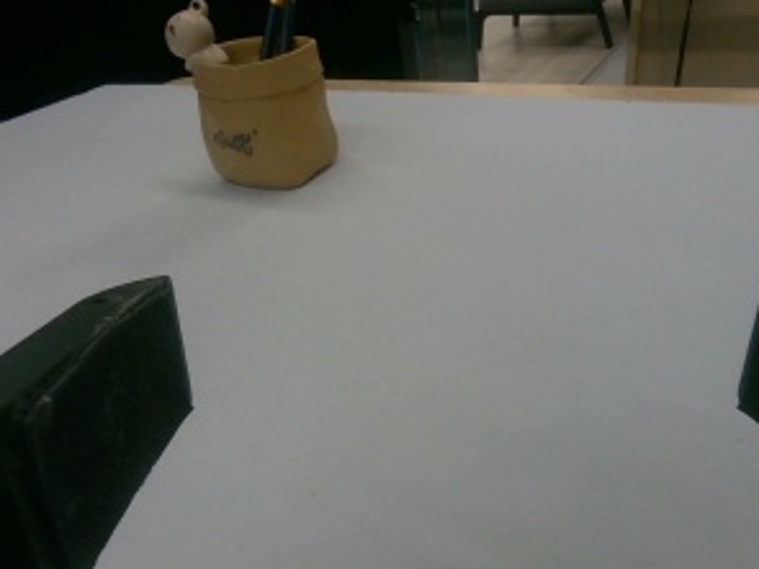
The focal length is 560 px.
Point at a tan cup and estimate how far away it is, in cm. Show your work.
Location: (266, 124)
Edges: (201, 126), (324, 101)
Apparent size = sqrt((324 - 201)^2 + (126 - 101)^2) = 126 px
True size ≈ 7.9 cm
Depth = focal length * true size / apparent size = 560 * 7.9 / 126 = 35.1 cm
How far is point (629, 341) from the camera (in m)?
0.203
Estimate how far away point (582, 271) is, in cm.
24.1
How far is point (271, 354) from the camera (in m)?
0.226
